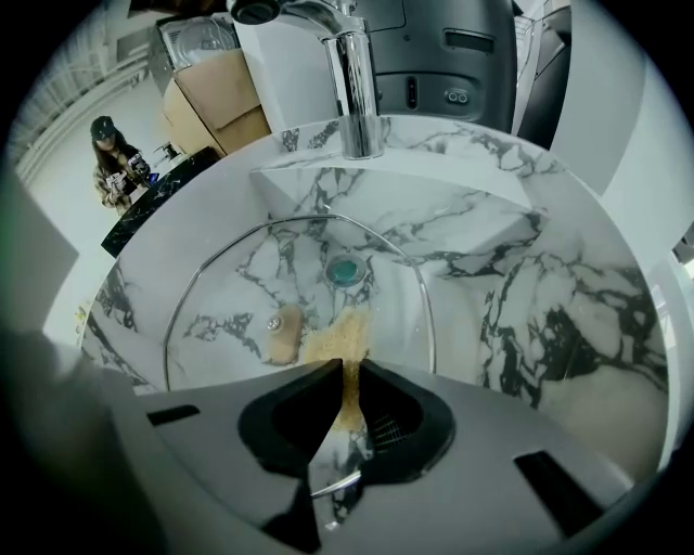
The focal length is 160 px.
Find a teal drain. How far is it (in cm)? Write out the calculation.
Pixel: (345, 270)
Endpoints: (325, 270), (364, 270)
Size in the image = 364 - 325 = 39 px
True size ≈ 5.8 cm
Distance from the camera = focal length · true size / size in the image = 160 · 5.8 / 39 = 23.8 cm
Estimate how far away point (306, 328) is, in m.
0.195
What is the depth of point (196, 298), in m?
0.225
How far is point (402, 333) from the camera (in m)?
0.175
